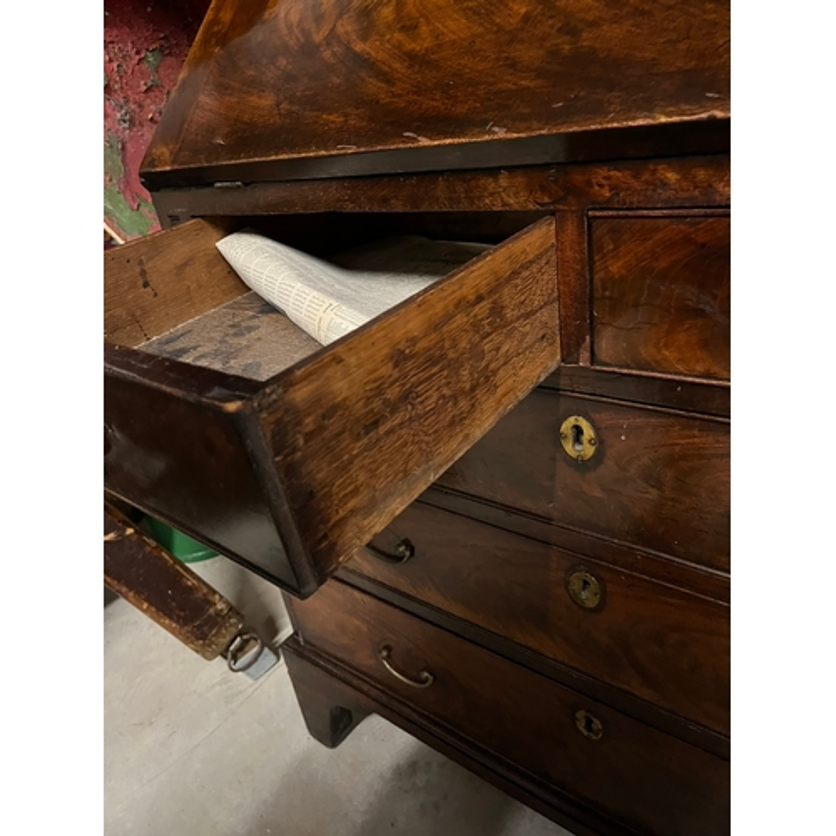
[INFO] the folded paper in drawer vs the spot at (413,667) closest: the folded paper in drawer
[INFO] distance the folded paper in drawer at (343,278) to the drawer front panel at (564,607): 52.1 centimetres
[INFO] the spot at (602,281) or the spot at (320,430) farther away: the spot at (602,281)
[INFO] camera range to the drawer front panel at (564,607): 121.8 centimetres
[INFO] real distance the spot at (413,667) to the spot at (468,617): 21.8 centimetres
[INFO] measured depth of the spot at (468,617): 135.4 centimetres
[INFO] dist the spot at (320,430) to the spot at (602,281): 37.2 centimetres
